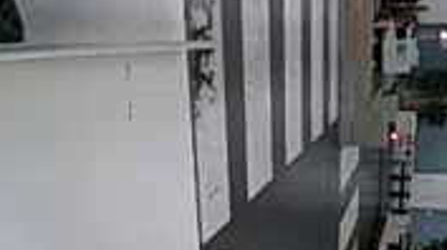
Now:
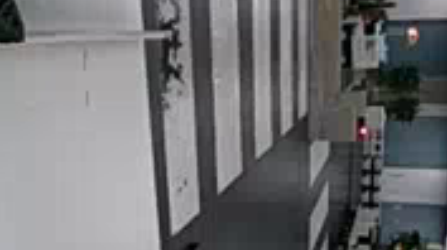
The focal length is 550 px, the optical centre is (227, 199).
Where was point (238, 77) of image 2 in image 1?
[269, 82]
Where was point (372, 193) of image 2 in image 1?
[402, 199]
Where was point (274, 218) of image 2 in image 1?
[303, 225]
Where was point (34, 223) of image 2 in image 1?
[75, 246]
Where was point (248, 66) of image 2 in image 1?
[279, 72]
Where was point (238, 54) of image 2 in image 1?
[269, 60]
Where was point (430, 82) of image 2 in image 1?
out of view
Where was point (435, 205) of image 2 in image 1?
out of view
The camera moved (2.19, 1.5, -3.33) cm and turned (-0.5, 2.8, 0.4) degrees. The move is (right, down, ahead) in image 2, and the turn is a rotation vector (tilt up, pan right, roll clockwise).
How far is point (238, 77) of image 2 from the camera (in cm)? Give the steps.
In image 1: (269, 82)
Lens distortion: small
With the camera's turn undone = (269, 82) rotated by (0.5, -2.8, -0.4) degrees = (241, 77)
Disparity in x = 241 − 238 = 3 px, too small to triangulate
Estimated depth ≈ 367.0 cm
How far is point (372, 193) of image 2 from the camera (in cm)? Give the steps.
In image 1: (402, 199)
Lens distortion: small
With the camera's turn undone = (402, 199) rotated by (0.5, -2.8, -0.4) degrees = (373, 193)
Disparity in x = 373 − 372 = 1 px, too small to triangulate
Estimated depth ≈ 1393.8 cm
